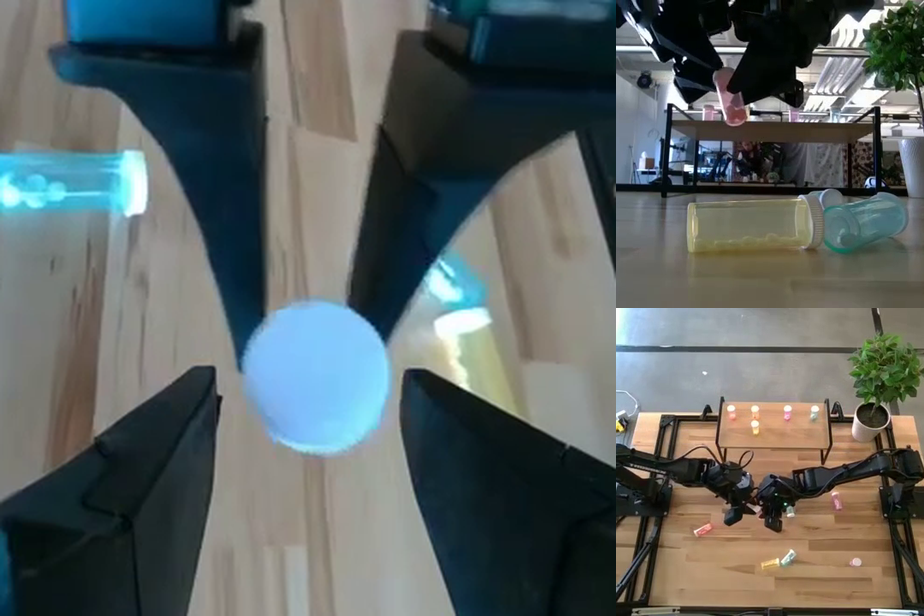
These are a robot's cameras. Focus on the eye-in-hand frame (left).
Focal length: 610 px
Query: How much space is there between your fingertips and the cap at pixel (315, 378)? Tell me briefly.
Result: 10 millimetres, roughly.
